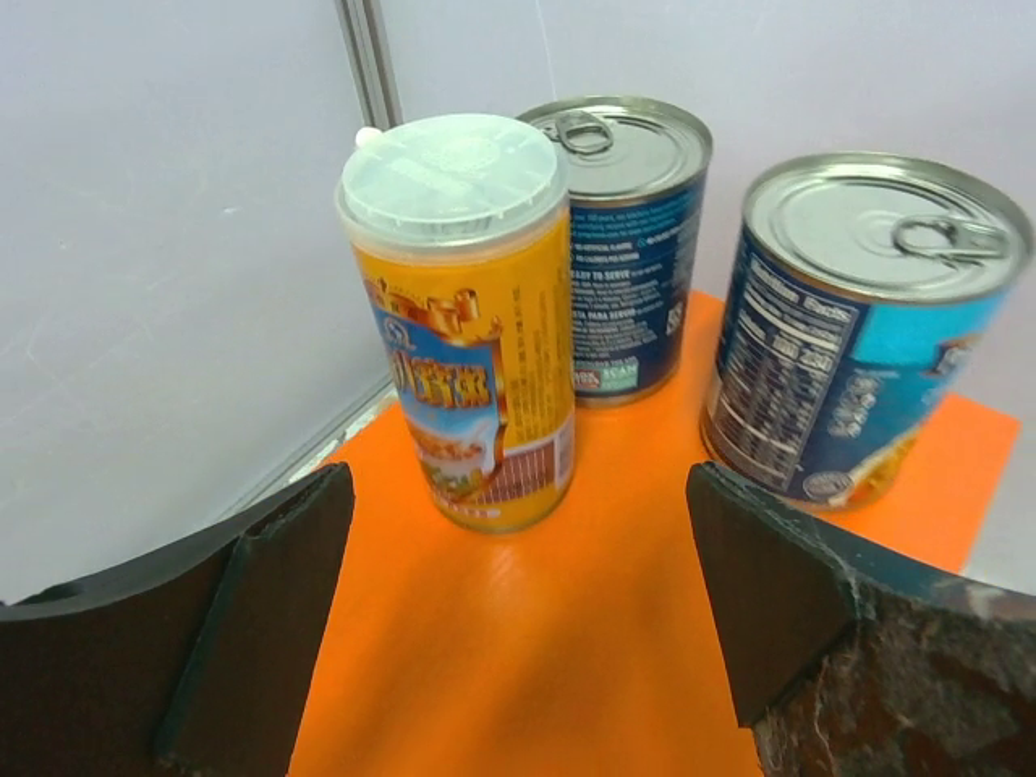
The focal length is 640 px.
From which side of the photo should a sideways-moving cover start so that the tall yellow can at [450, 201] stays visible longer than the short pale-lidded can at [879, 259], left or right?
right
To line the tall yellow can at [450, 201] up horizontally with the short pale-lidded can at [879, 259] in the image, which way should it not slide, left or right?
left
